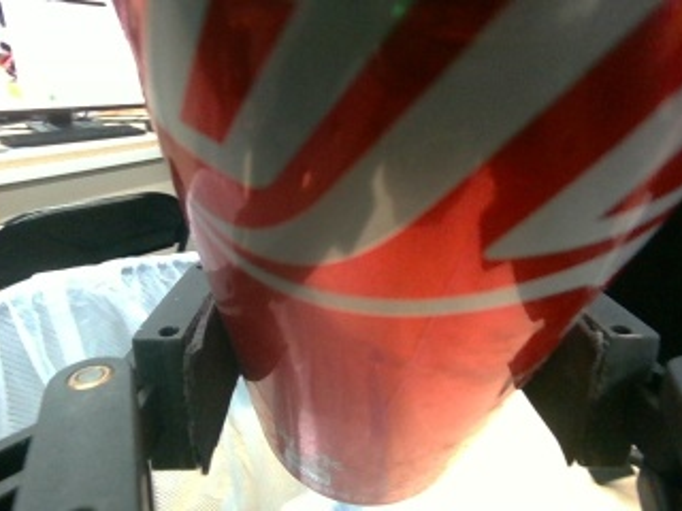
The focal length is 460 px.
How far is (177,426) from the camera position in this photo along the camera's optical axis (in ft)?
0.23

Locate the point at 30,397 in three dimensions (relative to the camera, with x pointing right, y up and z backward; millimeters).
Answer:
(-182, -83, -264)

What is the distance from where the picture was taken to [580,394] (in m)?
0.08

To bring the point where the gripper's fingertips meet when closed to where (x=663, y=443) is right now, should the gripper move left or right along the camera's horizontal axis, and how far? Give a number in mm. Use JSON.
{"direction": "right", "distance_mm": 40}

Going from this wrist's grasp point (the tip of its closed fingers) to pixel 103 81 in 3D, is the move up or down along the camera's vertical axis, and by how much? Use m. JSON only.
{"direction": "up", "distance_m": 0.659}

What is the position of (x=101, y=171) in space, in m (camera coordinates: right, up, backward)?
(-0.777, 0.272, -1.471)

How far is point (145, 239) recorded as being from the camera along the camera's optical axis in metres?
1.04

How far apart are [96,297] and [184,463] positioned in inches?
9.93

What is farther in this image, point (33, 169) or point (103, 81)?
point (103, 81)

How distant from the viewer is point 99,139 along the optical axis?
152.4cm

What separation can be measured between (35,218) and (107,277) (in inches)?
26.91

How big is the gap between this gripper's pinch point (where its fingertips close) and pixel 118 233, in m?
0.99

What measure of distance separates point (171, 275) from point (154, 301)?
2.1 cm

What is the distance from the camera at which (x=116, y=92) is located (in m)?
1.75

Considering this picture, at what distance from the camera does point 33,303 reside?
0.26 m

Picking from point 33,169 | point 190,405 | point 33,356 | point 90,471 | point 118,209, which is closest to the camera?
point 90,471

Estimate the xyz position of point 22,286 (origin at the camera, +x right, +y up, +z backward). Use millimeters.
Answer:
(-188, -18, -266)

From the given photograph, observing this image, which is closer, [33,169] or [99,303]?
[99,303]

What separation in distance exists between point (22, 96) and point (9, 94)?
0.122ft

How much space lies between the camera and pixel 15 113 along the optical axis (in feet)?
4.95

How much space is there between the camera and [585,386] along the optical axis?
76 mm

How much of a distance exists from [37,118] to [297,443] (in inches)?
75.56

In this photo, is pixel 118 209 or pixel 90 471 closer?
pixel 90 471

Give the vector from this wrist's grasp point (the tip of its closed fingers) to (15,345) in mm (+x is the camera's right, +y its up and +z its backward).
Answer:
(-190, -44, -141)

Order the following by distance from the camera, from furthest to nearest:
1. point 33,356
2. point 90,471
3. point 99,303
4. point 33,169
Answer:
point 33,169, point 99,303, point 33,356, point 90,471

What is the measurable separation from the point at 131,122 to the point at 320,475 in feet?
6.53

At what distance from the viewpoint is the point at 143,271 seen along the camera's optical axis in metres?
0.31
